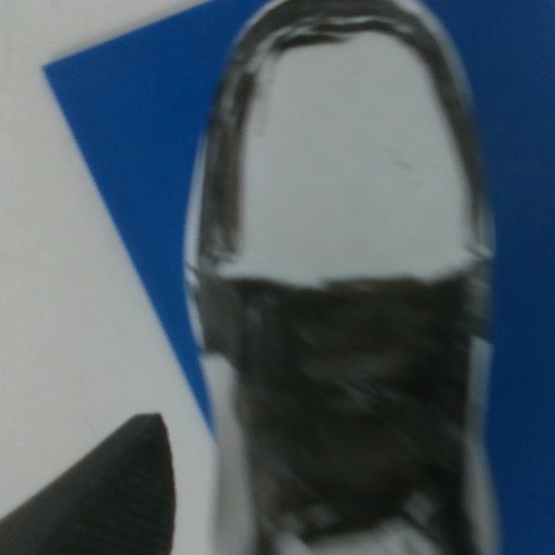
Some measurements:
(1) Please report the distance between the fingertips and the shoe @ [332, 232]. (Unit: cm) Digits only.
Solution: 4.3
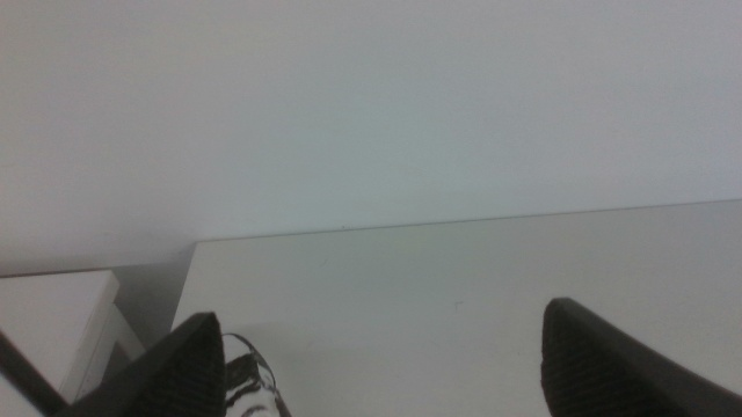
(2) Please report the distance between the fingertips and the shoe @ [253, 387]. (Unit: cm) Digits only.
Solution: 31.1
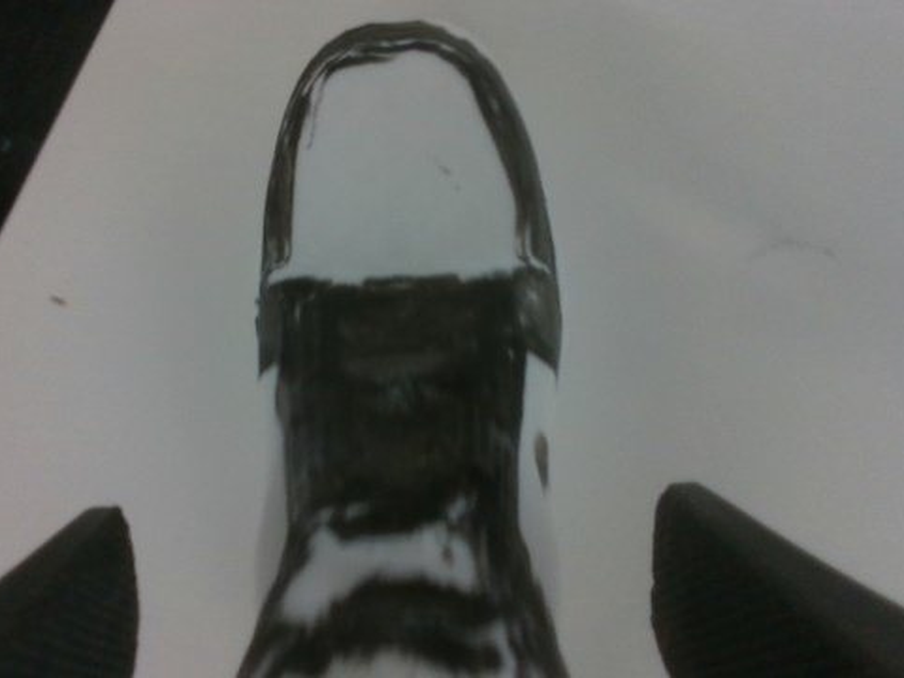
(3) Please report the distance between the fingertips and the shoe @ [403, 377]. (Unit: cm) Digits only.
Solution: 2.5
